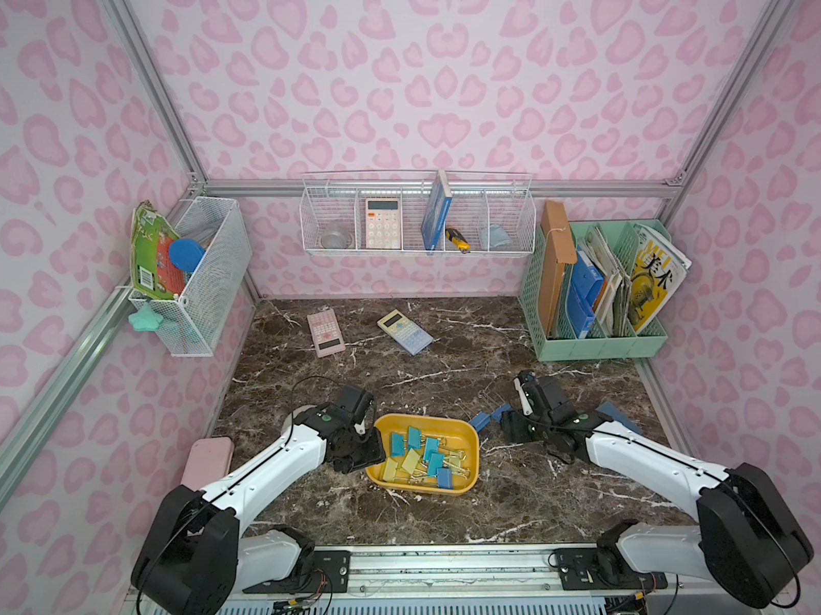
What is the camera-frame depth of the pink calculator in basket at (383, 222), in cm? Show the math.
Actual span ≈ 13.0 cm
Edges: (383, 197), (383, 248)
Span in the image = 248 - 197 = 51 px
Focal length ≈ 380 px
Distance from the camera = focal length * actual span / span in the image = 380 * 13.0 / 51 = 96.9 cm
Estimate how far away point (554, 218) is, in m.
0.926
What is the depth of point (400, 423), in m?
0.921
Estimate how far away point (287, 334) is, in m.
1.145
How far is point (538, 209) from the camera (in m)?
0.992
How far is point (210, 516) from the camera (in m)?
0.444
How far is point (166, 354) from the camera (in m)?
0.819
